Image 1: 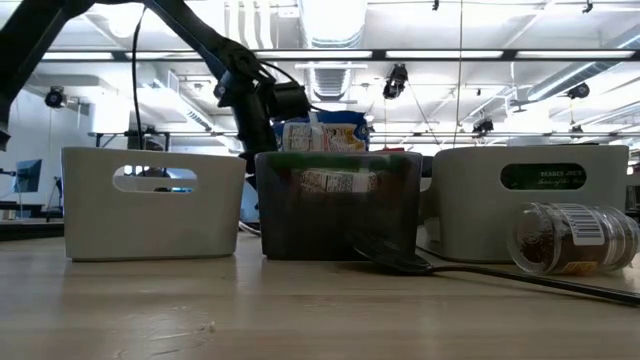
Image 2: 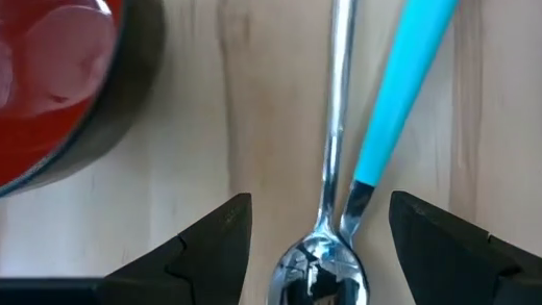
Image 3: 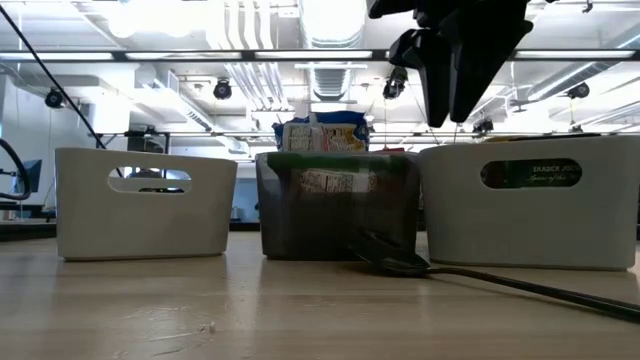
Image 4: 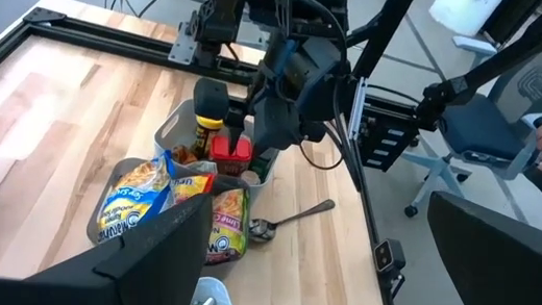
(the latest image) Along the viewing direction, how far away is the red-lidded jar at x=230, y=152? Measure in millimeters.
523 millimetres
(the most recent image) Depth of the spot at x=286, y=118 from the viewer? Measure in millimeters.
403 millimetres
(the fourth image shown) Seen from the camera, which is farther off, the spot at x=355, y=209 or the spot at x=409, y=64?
the spot at x=409, y=64
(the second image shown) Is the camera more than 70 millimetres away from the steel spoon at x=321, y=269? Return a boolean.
true
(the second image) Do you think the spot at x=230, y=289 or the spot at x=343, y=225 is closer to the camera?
the spot at x=230, y=289
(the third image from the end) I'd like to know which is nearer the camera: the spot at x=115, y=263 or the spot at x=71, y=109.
the spot at x=71, y=109
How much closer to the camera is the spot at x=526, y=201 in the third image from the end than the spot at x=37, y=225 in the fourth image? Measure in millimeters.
346 millimetres
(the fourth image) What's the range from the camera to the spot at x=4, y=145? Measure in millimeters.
547 millimetres
